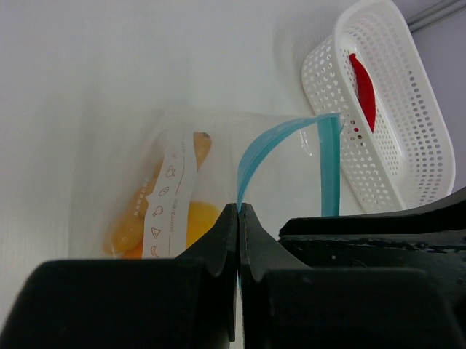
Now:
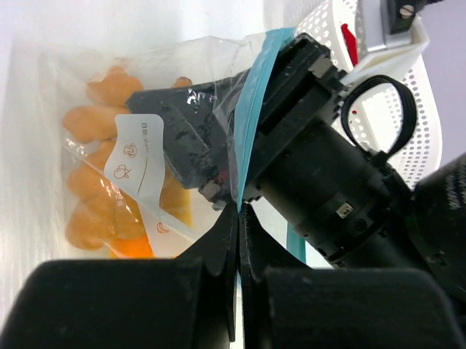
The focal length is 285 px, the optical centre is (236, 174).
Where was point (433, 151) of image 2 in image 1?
[446, 175]
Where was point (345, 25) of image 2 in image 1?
[353, 55]
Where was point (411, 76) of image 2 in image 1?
[420, 101]
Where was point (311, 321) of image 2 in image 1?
on the gripper
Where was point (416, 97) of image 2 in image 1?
[427, 121]
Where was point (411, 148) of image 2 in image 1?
[424, 171]
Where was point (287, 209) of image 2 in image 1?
moved
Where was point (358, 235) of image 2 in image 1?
moved
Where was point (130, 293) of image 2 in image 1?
on the gripper
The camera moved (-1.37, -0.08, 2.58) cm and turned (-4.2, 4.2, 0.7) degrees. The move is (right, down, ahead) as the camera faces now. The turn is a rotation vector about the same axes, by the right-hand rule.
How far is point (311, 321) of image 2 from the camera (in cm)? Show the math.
Match in image 1: it moves with the camera, so can't triangulate
Depth ≈ 3.0 cm
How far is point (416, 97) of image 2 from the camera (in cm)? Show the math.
Match in image 1: (427, 121)
Lens distortion: small
Corrected for the turn = (427, 121) rotated by (4.2, -4.2, -0.7) degrees = (400, 100)
Shift in x = 400 - 416 = -16 px
Pixels from centre = 400 - 236 = 164 px
Depth = (focal length · move right - pixels from centre · move ahead) / shift = (285 · (-1.37) - 164 · 2.58) / (-16) = (-390.45 - 423.12) / (-16) = -813.57 / (-16) = 50.8 cm
